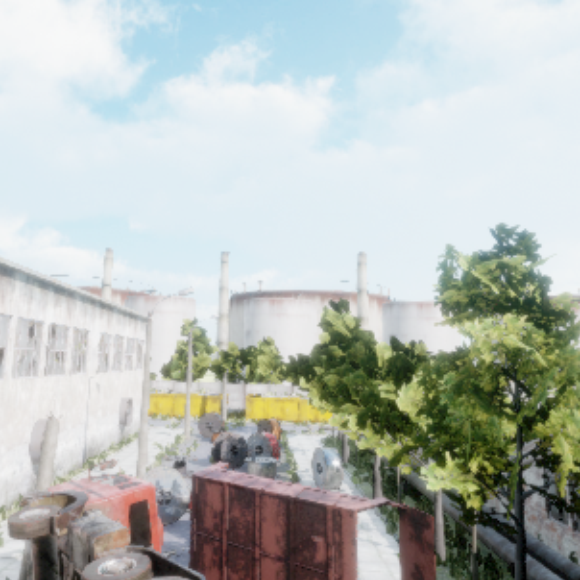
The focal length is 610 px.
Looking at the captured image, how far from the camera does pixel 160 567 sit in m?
12.1

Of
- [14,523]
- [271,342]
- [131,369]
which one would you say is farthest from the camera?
[271,342]

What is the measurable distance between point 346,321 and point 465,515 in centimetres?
3892

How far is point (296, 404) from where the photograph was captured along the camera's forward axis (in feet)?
229

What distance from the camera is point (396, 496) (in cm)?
3126

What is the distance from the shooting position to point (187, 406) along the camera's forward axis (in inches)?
2066

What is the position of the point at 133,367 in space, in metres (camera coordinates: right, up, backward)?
(-13.28, -6.34, -50.84)

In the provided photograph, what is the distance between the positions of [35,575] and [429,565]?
30.1 ft

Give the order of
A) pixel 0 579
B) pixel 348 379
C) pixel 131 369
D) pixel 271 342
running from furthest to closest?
pixel 271 342
pixel 131 369
pixel 348 379
pixel 0 579

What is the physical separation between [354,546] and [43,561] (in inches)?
288

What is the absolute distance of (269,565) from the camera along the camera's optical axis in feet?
55.0

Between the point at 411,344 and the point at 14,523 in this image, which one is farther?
the point at 411,344

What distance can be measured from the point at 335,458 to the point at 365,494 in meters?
2.27

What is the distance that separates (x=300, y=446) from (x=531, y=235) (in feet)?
124

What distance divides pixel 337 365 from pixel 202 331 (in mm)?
48628

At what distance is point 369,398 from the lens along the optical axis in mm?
23310

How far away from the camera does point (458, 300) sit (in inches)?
677

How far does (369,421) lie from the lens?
2326 centimetres

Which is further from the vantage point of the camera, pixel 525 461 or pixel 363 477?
pixel 363 477

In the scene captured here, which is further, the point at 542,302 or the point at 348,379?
the point at 348,379

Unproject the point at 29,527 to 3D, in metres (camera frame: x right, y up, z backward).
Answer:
(-6.10, -5.44, -14.23)

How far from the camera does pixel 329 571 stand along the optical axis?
617 inches

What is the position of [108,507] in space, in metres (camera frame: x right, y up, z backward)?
(-4.59, -5.34, -15.46)
